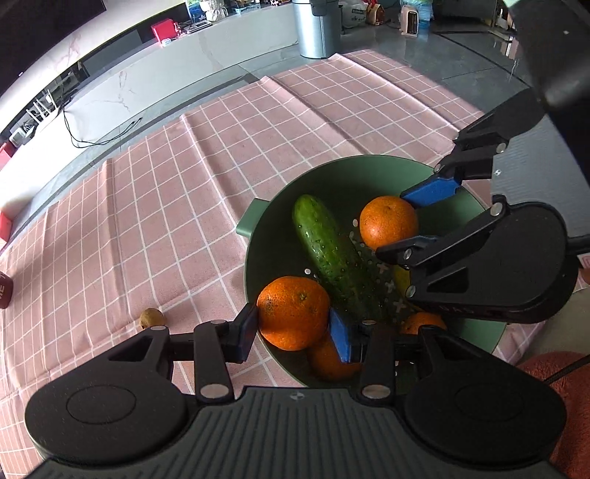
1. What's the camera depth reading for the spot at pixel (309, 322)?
14.3 centimetres
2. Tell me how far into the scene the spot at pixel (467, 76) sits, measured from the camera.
113.8 centimetres
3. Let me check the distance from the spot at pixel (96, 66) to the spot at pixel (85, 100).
32.1 centimetres
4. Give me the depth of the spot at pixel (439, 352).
7.3 centimetres
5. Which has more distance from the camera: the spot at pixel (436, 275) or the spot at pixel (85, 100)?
the spot at pixel (85, 100)
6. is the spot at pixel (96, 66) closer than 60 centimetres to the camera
no
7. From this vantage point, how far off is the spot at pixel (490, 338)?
14.6 centimetres
